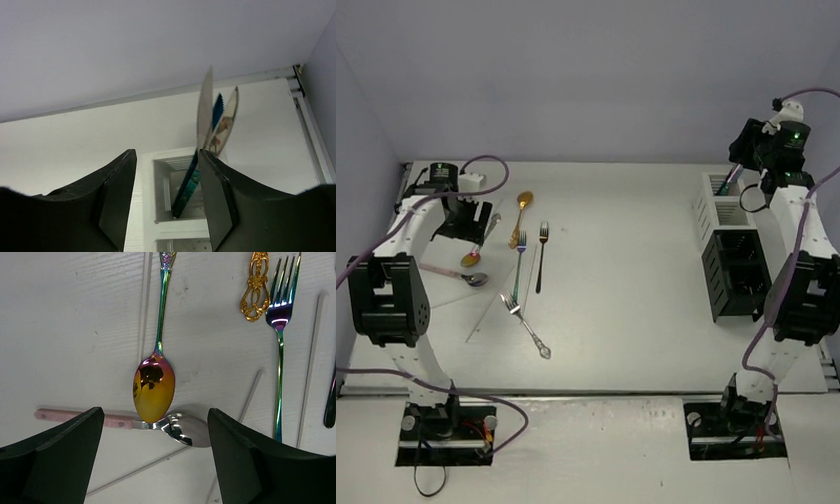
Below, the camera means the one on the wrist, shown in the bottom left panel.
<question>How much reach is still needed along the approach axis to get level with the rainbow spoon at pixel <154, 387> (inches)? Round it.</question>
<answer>Roughly 2 in ahead of the tips.</answer>
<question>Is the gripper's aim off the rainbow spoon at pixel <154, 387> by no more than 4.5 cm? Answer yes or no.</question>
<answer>yes</answer>
